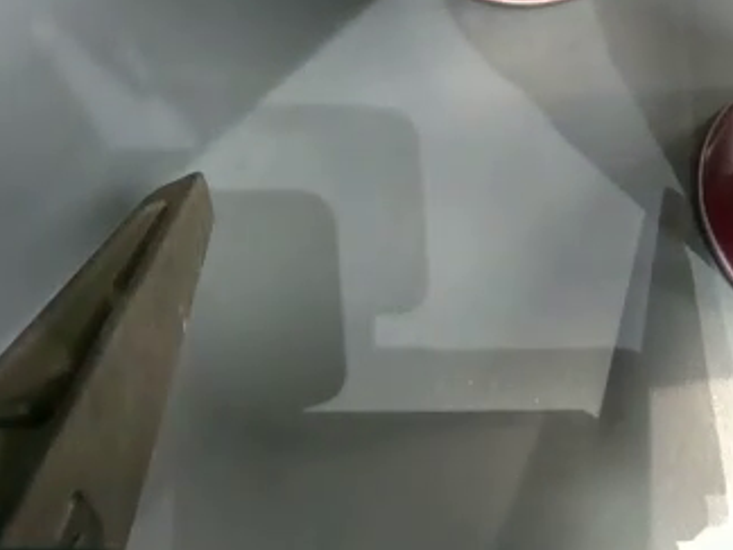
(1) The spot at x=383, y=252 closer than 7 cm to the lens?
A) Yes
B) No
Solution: B
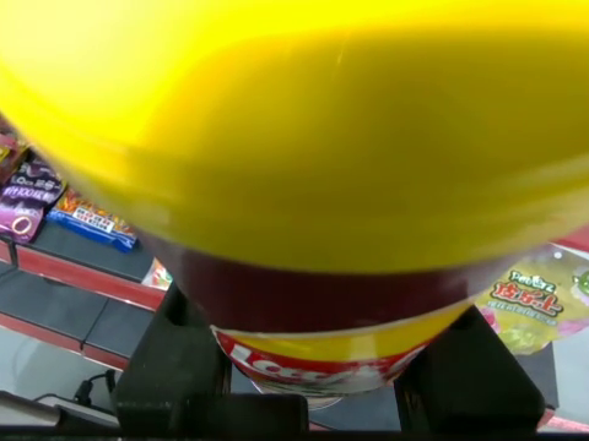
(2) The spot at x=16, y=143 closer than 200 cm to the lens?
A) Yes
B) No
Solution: A
